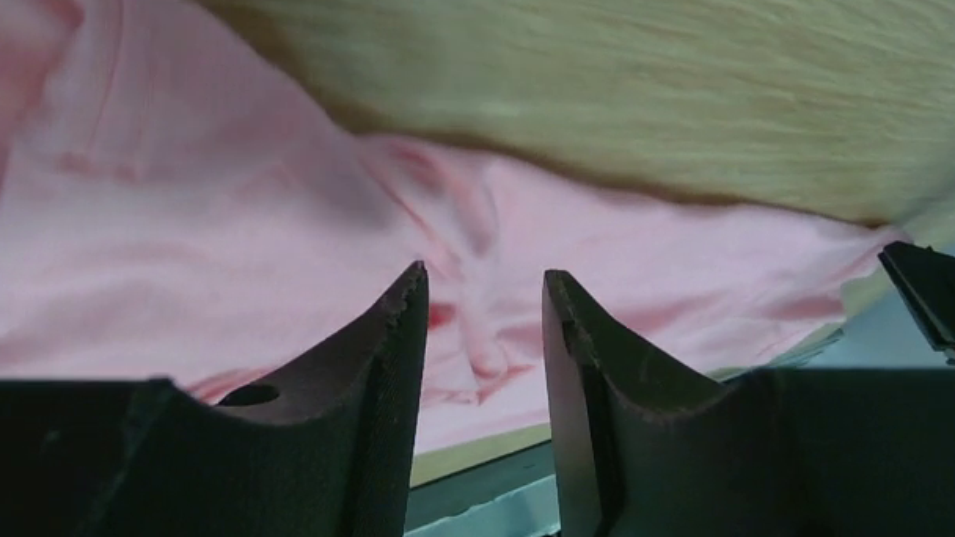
Exercise: find the lateral displacement from the fingertips to the pink fabric located at [195, 228]. Report lengths in cm. -> 6.4 centimetres to the left
